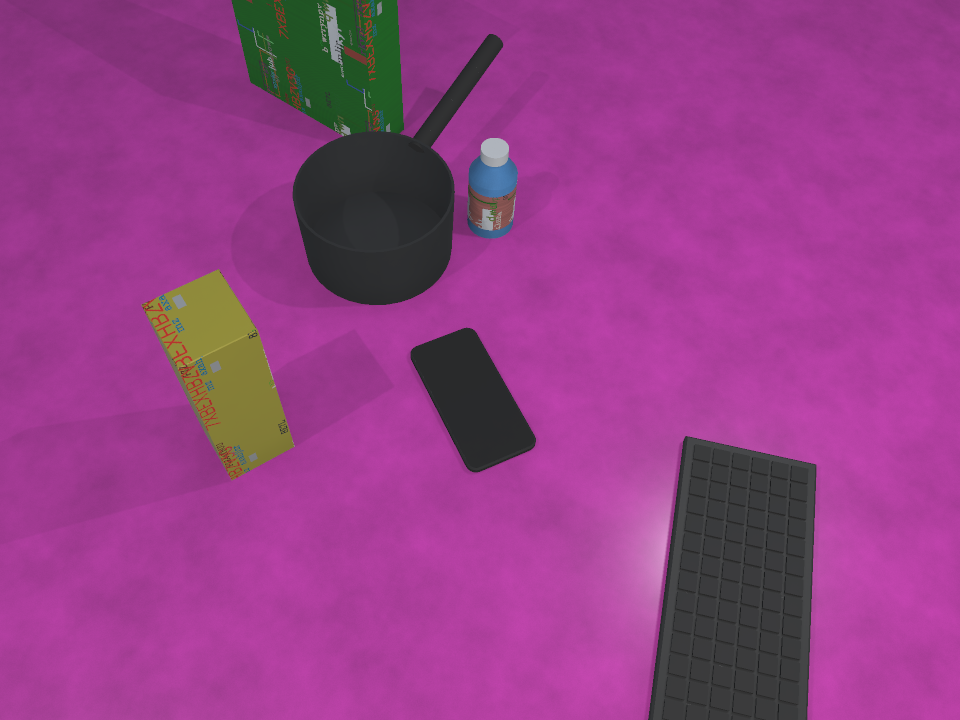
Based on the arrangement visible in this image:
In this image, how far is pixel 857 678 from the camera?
79.4cm

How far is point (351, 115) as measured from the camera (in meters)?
1.076

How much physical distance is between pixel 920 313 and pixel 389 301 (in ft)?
1.936

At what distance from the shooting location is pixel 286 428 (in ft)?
2.813

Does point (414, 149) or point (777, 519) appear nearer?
point (777, 519)

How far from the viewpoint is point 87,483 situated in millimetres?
866

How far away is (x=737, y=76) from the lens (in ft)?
3.943

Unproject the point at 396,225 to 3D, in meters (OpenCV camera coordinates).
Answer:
(-0.096, -0.155, 1.042)

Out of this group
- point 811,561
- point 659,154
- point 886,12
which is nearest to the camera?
point 811,561

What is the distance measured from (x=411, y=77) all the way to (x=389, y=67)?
0.520ft

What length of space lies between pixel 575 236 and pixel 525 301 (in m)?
0.112

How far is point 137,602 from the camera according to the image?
80.8 cm

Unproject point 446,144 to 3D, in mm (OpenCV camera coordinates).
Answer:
(-42, -267, 1118)

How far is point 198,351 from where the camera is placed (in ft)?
2.309

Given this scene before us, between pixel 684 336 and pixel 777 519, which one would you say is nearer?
pixel 777 519

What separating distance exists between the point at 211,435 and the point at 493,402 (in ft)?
0.920

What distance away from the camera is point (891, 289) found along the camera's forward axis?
3.353 ft
